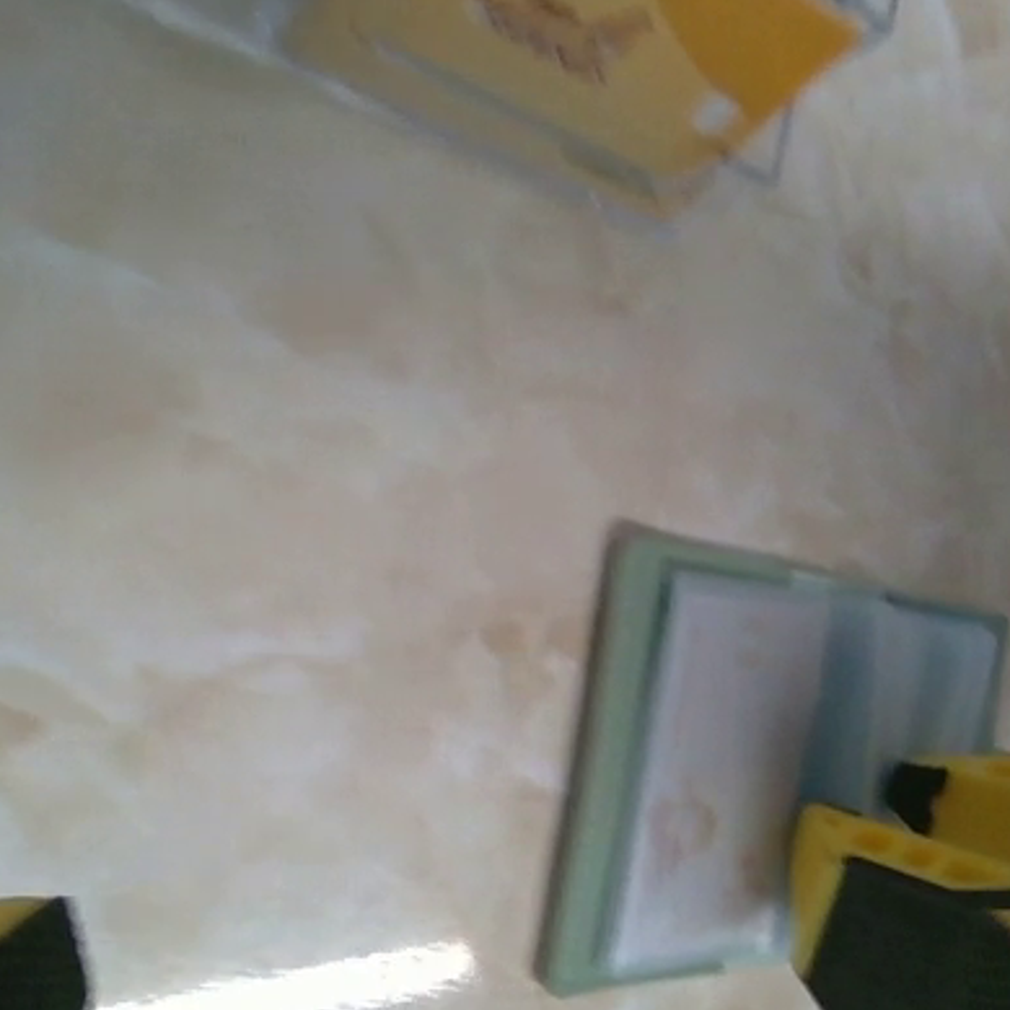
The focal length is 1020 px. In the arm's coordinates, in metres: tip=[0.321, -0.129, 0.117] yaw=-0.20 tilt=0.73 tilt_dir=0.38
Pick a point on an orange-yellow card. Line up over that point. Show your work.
Orange-yellow card: pixel (555, 32)
Going straight down, the gripper lands at: (168, 740)
Error right in the picture ≈ 0.060 m
Error up in the picture ≈ 0.122 m
Picture right, in the arm's axes = (cos(yaw), sin(yaw)) = (cos(-0.20), sin(-0.20)) = (0.980, -0.199)
Picture up, in the arm's axes = (-sin(yaw), cos(yaw)) = (0.199, 0.980)
Move = error right × picture right + error up × picture up = 0.060 × (0.980, -0.199) + 0.122 × (0.199, 0.980) = (0.083, 0.108) m
Goal = tip + move = (0.321, -0.129) + (0.083, 0.108) = (0.404, -0.021) m
Distance to move = √(0.083² + 0.108²) = 0.136 m
Lined up already (within 0.02 m)? 0.136 ≥ 0.02, so no
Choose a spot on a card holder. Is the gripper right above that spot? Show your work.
Card holder: pixel (739, 731)
Going straight down, the gripper lands at: (168, 740)
Error right in the picture ≈ 0.135 m
Error up in the picture ≈ -0.015 m
Picture right, in the arm's axes = (cos(yaw), sin(yaw)) = (cos(-0.20), sin(-0.20)) = (0.980, -0.199)
Picture up, in the arm's axes = (-sin(yaw), cos(yaw)) = (0.199, 0.980)
Move = error right × picture right + error up × picture up = 0.135 × (0.980, -0.199) + (-0.015) × (0.199, 0.980) = (0.129, -0.042) m
Goal = tip + move = (0.321, -0.129) + (0.129, -0.042) = (0.450, -0.171) m
Distance to move = √(0.129² + (-0.042)²) = 0.136 m
Lined up (within 0.02 m)? 0.136 ≥ 0.02, so no
